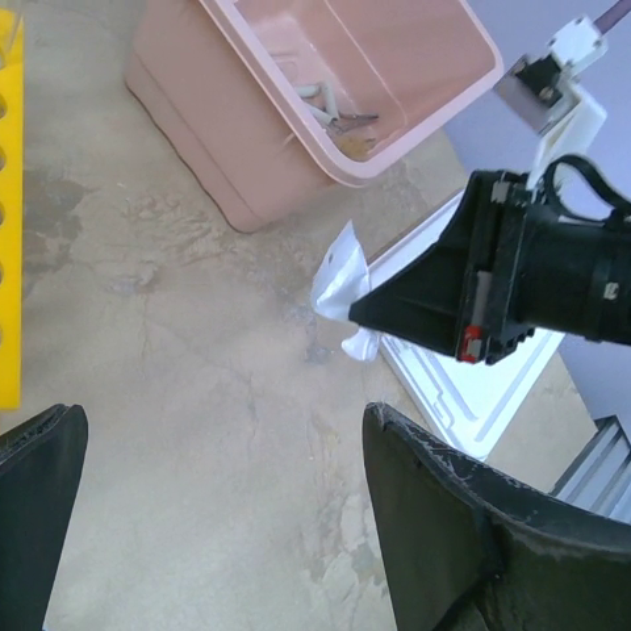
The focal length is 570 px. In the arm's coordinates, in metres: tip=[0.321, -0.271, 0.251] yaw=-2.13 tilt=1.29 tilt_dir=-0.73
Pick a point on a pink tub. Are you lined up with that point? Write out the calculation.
Pink tub: pixel (225, 55)
Where the gripper would land if lowered straight down: (35, 498)
Error right in the picture ≈ 0.051 m
Error up in the picture ≈ 0.258 m
Picture right, in the arm's axes = (cos(yaw), sin(yaw)) = (cos(-2.13), sin(-2.13)) = (-0.531, -0.848)
Picture up, in the arm's axes = (-sin(yaw), cos(yaw)) = (0.848, -0.531)
Move = error right * picture right + error up * picture up = 0.051 * (-0.531, -0.848) + 0.258 * (0.848, -0.531) = (0.192, -0.180) m
Goal = tip + move = (0.321, -0.271) + (0.192, -0.180) = (0.513, -0.451) m
Distance to move = sqrt(0.192^2 + (-0.180)^2) = 0.263 m
Lined up (within 0.02 m)? 0.263 >= 0.02, so no
